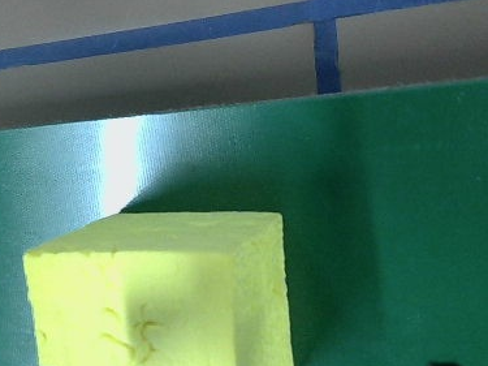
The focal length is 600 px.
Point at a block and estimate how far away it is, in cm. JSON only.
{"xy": [156, 358], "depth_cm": 16.2}
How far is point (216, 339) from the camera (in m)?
0.15
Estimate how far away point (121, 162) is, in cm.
21.9
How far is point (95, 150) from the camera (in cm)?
22.2
